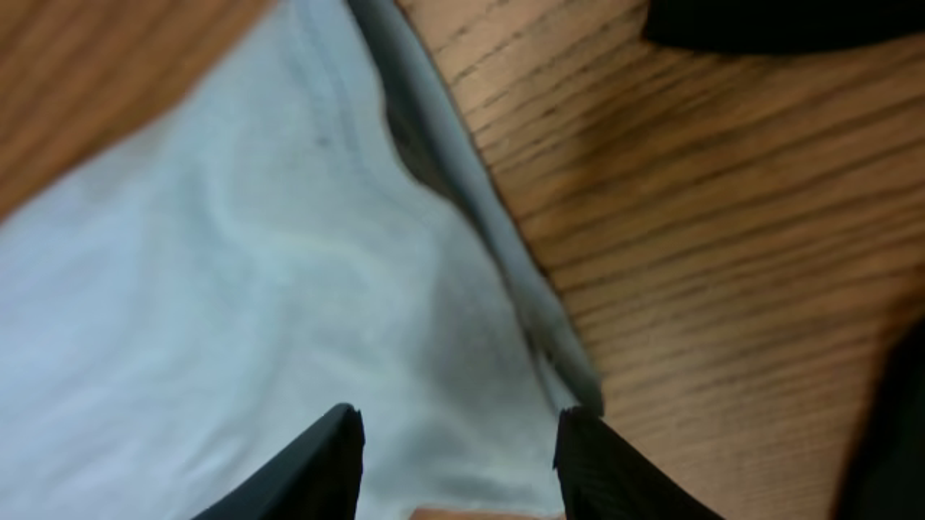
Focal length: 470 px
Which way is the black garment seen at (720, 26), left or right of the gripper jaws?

Right

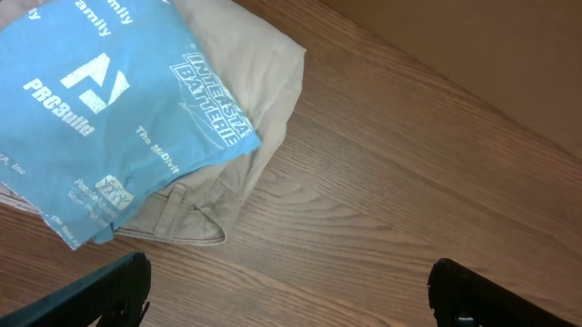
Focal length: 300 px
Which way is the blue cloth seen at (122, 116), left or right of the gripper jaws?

Left

